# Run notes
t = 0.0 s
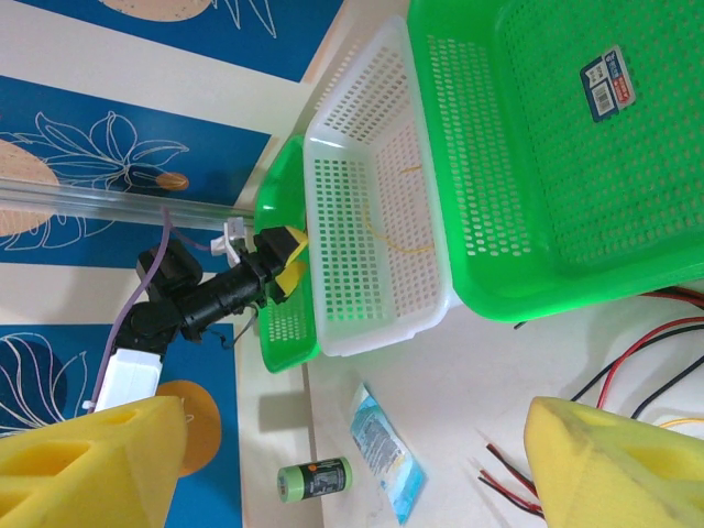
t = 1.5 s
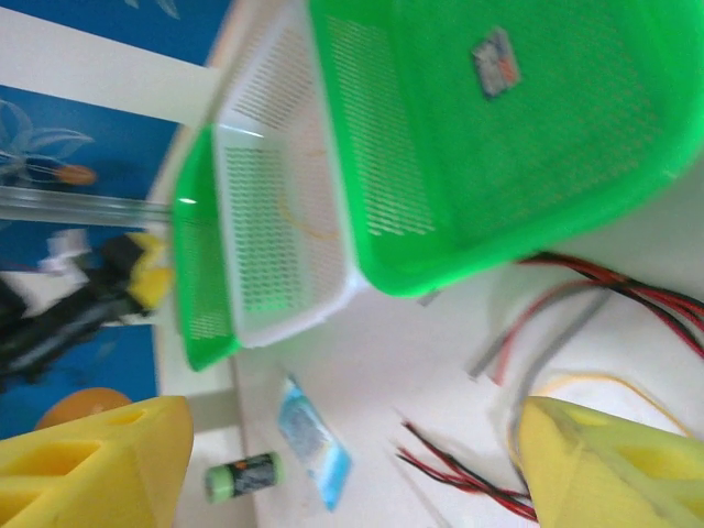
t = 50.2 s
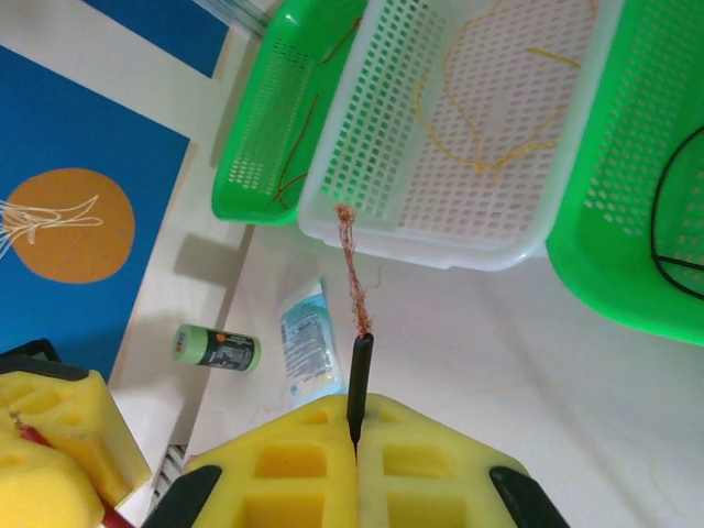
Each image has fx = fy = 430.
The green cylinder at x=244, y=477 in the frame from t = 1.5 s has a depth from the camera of 25.0 inches.
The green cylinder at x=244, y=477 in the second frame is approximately 2.0 inches in width.
